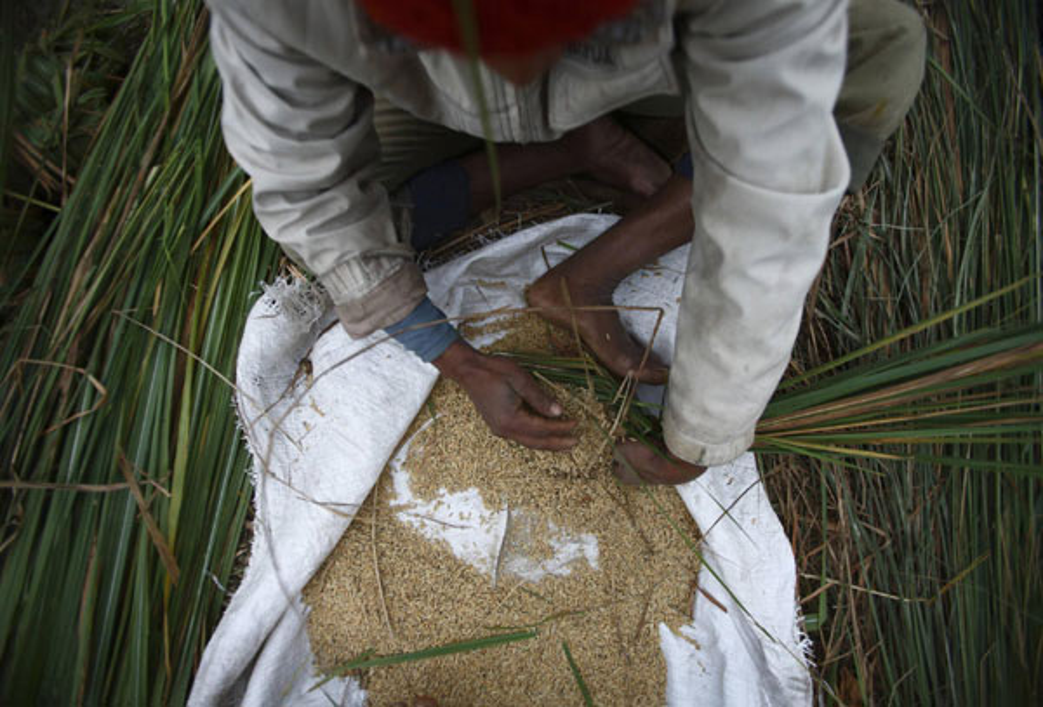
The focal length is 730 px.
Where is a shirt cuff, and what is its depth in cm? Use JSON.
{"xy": [703, 447], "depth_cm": 96.5}
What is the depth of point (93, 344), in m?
1.207
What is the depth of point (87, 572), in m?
1.116
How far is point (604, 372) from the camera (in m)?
1.218
